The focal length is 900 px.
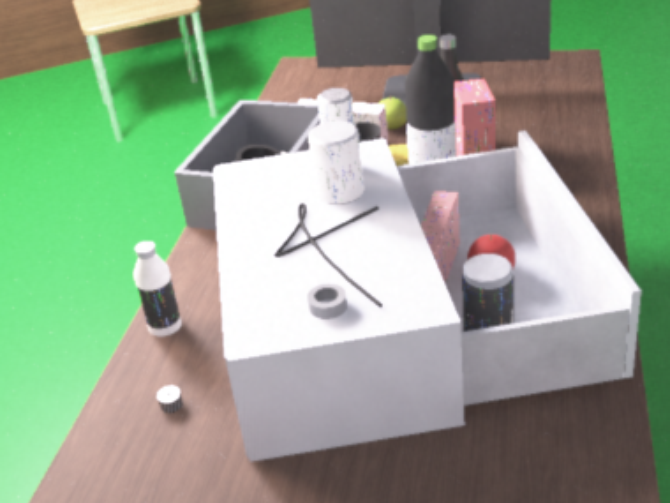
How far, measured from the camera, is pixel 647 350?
7.266 ft

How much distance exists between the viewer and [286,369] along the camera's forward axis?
1136 millimetres

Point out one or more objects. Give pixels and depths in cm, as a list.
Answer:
- bottle [431,106]: 156.8 cm

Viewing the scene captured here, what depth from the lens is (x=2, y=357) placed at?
2.428m

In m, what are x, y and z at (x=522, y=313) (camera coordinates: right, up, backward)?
(0.283, -0.093, -1.385)

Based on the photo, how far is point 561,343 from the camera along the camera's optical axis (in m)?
1.207

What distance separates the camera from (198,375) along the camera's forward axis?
1367 millimetres

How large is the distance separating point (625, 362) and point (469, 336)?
0.229 m

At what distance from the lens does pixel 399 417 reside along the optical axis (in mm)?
1210

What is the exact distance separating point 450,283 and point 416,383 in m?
0.316

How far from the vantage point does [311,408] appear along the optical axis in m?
1.179

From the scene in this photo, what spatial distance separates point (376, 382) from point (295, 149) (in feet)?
2.051

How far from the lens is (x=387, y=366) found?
115.6 cm

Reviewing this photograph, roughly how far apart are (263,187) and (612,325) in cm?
57.2

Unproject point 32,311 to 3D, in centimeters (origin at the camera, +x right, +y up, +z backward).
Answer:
(-87.3, -17.3, -258.4)
